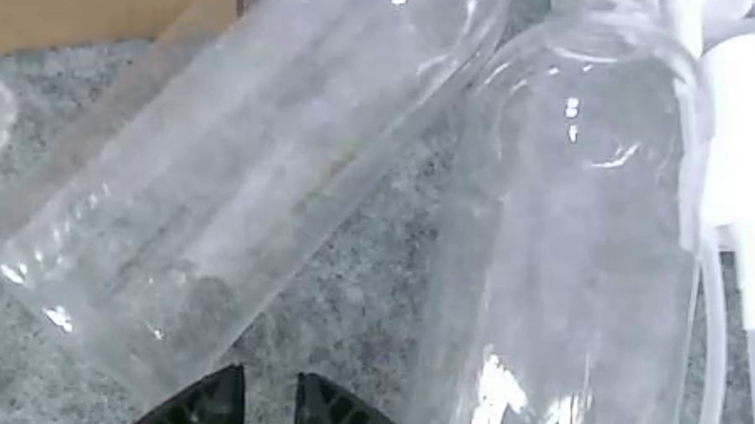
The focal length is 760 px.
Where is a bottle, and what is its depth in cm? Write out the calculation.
Location: (546, 384)
Opposite edges: (434, 262), (693, 300)
Size in pixels = √((693 - 434)² + (300 - 262)²) = 262 px
Physical size ≈ 5.0 cm
Distance = focal length · physical size / size in pixels = 760 · 5.0 / 262 = 14.5 cm
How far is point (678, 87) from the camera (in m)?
0.15
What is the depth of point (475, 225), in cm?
14.8
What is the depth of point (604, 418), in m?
0.14
